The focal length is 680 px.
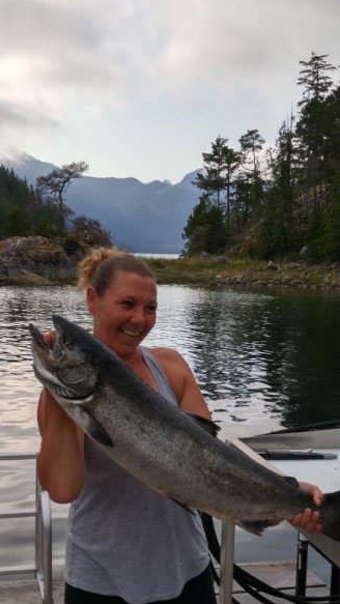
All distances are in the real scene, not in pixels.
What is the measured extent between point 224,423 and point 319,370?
8.87m

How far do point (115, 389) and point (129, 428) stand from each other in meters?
0.14

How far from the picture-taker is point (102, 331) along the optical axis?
2654 millimetres

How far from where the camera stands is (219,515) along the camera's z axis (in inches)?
93.7

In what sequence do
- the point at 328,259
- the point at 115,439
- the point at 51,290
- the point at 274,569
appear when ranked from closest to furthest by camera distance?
the point at 115,439, the point at 274,569, the point at 51,290, the point at 328,259

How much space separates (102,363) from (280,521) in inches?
36.5

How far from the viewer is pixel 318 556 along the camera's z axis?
8393mm

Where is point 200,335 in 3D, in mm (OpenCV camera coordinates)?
(1545, 1704, 34124)

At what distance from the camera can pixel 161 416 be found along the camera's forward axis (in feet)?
7.54

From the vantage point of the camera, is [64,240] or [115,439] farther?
[64,240]

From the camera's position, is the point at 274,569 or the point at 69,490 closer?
the point at 69,490

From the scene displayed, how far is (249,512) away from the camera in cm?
243

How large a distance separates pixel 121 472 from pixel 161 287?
63424 mm

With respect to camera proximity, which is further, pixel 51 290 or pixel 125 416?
pixel 51 290

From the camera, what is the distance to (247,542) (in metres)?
9.28

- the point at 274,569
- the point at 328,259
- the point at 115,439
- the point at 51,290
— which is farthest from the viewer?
the point at 328,259

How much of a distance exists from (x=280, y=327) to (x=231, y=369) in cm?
1148

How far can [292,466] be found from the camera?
3492 millimetres

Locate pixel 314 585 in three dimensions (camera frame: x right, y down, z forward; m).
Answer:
(1.27, 2.50, 5.72)

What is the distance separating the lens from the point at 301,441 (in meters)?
4.00

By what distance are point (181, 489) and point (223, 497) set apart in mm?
170

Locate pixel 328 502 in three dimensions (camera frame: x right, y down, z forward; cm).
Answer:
(58, 74, 242)

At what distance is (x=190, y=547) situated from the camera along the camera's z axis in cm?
257
